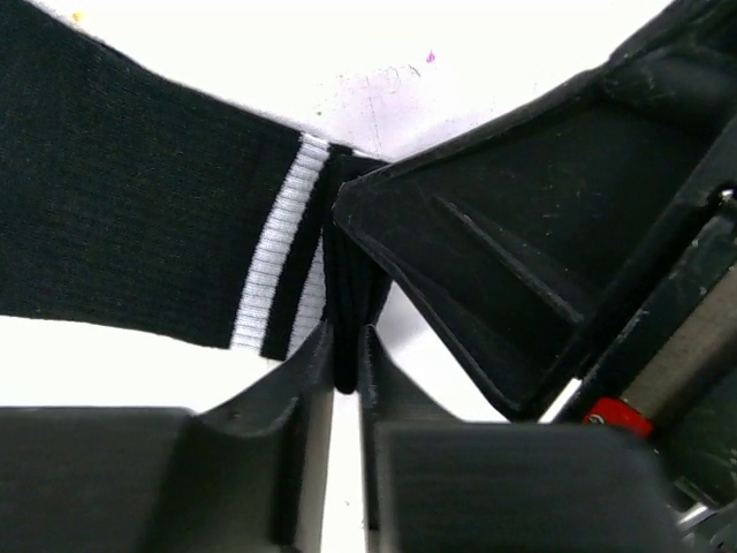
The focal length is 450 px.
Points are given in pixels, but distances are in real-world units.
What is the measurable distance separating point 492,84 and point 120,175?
0.394 ft

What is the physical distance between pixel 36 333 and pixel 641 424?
5.94 inches

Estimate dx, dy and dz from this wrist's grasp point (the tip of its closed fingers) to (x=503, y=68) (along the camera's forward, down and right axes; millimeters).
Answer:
(3, -89, 52)

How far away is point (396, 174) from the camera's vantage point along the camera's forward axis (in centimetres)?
11.4

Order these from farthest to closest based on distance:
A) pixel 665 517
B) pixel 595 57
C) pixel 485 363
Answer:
pixel 595 57
pixel 485 363
pixel 665 517

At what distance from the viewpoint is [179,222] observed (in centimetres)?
12.9

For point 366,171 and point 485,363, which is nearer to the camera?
point 485,363

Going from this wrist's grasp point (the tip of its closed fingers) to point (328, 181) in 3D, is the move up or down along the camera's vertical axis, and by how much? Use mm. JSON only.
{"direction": "up", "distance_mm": 48}

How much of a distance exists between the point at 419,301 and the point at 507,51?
3.89 inches

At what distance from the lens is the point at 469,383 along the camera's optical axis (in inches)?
7.50

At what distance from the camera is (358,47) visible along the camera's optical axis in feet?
0.442

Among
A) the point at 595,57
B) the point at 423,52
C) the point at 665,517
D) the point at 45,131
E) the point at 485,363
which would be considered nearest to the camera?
the point at 665,517

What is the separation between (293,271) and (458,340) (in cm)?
6.6

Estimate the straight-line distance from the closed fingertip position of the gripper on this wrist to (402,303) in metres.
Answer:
0.028

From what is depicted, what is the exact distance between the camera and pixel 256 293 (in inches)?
5.65

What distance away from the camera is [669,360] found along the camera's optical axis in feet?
0.200

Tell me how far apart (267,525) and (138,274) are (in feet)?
0.291

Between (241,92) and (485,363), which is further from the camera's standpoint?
(241,92)

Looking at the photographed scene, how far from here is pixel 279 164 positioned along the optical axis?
0.134 m

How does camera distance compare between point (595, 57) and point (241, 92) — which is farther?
point (595, 57)

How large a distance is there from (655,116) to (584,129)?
0.013 metres

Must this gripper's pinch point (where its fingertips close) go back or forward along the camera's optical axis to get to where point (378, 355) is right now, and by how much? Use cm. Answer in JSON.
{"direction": "back", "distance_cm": 3.8}

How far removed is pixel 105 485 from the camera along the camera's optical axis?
3.1 centimetres

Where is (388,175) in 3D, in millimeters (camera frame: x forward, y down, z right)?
(116, -27, 6)

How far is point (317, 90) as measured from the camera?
0.135 m

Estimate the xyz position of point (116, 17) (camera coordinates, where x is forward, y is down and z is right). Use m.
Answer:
(0.113, -0.066, -0.064)

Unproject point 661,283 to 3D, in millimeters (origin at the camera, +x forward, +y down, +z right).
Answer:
(62, 1, 41)
